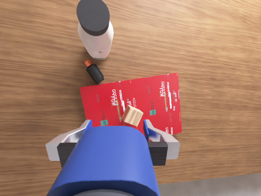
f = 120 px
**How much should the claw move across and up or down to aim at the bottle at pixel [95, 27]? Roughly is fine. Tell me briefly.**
Translate 2 cm to the left and 10 cm up.

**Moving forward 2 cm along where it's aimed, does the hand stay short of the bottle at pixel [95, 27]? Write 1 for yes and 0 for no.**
0

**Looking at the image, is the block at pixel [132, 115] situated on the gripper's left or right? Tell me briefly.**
I'd say right.

